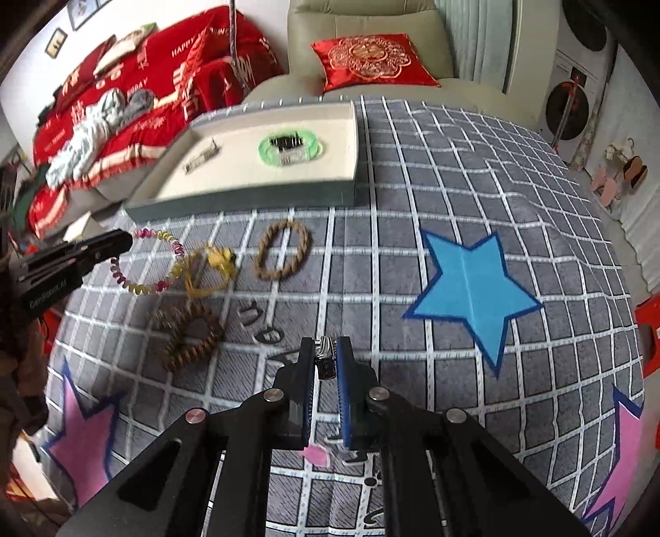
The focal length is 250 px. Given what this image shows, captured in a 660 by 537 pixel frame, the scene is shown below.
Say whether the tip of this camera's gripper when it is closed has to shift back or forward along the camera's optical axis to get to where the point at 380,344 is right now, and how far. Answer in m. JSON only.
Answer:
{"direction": "forward", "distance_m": 0.039}

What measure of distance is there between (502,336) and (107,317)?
0.38 meters

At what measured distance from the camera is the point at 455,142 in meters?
0.29

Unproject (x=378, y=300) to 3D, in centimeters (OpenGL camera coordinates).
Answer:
(4.1, -1.3, -18.4)

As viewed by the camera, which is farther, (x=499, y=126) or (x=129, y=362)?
(x=499, y=126)

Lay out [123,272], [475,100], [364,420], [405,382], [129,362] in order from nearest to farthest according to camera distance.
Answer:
1. [364,420]
2. [405,382]
3. [129,362]
4. [123,272]
5. [475,100]

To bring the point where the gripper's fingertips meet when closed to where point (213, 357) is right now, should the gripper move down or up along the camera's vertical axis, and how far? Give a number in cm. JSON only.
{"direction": "down", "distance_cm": 2.0}

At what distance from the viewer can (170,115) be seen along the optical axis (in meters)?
0.75

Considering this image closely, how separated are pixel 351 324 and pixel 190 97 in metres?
0.97

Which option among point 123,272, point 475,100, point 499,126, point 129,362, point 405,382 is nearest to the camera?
point 405,382

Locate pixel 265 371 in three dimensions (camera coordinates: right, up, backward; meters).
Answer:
(-0.040, -0.062, -0.166)

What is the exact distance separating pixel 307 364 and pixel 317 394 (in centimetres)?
7.6

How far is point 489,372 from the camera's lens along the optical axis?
146mm

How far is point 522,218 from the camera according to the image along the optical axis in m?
0.21

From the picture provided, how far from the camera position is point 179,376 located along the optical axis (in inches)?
6.60

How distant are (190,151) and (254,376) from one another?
37.6 centimetres

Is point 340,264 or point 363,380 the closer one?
point 363,380

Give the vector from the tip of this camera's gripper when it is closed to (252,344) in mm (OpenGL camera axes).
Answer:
(-53, -9, -47)

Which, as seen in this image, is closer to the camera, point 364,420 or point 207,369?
point 364,420

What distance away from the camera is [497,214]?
21.7 cm

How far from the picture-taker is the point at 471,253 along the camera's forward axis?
0.20 m

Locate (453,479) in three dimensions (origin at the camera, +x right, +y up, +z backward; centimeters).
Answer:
(3.2, -4.8, -4.1)

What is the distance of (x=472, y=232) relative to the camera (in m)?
0.21

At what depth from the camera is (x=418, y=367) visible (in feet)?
0.51

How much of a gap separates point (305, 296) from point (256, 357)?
0.190ft

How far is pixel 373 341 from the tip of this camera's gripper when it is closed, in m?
0.05

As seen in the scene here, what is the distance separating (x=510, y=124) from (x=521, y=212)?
0.32 meters
